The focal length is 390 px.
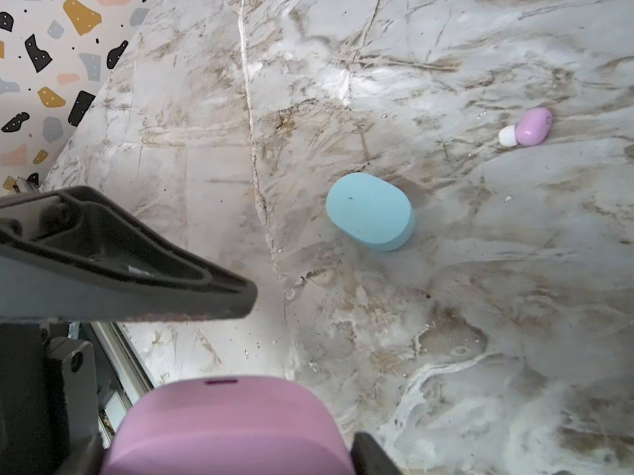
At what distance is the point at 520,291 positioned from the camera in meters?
0.253

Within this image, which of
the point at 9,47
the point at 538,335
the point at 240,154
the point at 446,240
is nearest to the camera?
the point at 538,335

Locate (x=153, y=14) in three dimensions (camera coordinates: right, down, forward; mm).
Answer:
(-231, -296, 508)

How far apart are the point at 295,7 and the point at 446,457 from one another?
379 millimetres

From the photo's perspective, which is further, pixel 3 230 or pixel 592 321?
pixel 592 321

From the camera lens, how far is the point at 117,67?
0.504m

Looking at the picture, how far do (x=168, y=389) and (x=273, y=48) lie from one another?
1.208 feet

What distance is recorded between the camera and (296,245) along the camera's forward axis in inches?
12.35

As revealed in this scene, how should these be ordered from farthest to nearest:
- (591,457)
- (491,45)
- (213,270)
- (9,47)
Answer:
(9,47) > (491,45) > (591,457) > (213,270)

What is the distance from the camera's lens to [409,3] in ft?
1.127

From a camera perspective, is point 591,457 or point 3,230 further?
point 591,457

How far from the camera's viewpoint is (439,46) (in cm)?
32.1

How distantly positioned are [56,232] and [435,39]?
306 mm

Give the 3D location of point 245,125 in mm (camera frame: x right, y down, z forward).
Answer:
(-73, -103, 374)

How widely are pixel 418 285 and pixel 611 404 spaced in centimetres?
10.0

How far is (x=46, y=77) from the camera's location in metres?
0.505

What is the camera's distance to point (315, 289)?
0.976 ft

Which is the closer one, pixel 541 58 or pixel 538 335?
pixel 538 335

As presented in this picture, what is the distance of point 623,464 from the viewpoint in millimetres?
218

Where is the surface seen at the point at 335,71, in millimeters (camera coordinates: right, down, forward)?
(12, -136, 352)

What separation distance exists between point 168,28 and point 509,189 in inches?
17.18

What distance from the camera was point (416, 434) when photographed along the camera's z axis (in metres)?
0.248

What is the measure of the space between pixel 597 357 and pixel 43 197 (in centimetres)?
26.4
